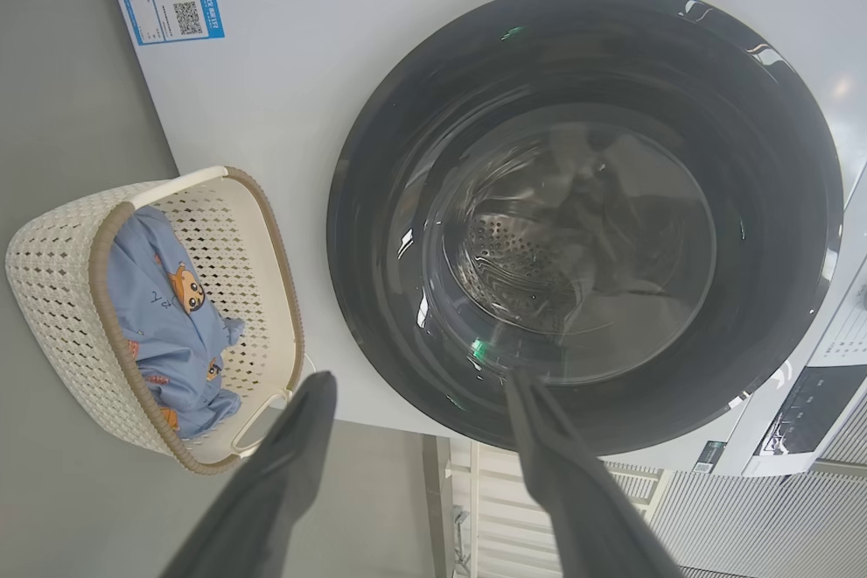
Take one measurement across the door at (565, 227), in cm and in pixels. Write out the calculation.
Physical size: about 45.4 cm
Opposite edges: (326, 227), (840, 227)
Apparent size = 840 - 326 = 514 px
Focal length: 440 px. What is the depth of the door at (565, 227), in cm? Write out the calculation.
Depth = focal length * physical size / apparent size = 440 * 45.4 / 514 = 38.9 cm
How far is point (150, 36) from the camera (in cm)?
39.3
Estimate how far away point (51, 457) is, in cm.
40.6
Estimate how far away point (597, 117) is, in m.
0.364
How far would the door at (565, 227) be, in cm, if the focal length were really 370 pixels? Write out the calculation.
Depth = focal length * physical size / apparent size = 370 * 45.4 / 514 = 32.7 cm
